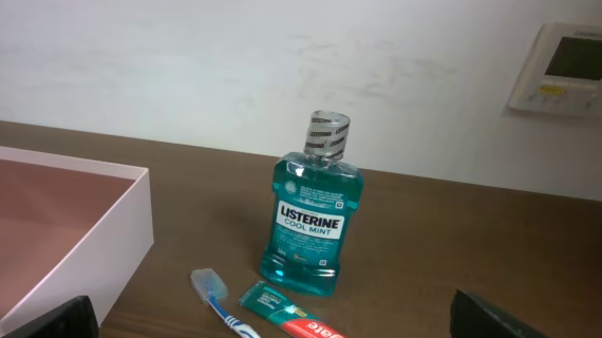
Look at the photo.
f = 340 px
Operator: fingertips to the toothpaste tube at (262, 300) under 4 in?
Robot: no
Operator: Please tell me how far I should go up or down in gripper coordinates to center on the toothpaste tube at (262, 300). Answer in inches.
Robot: 5.9 in down
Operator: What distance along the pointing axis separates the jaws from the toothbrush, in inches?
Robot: 7.5 in
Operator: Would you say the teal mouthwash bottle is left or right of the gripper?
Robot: right
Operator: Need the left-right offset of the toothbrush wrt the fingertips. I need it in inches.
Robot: 2.1 in left
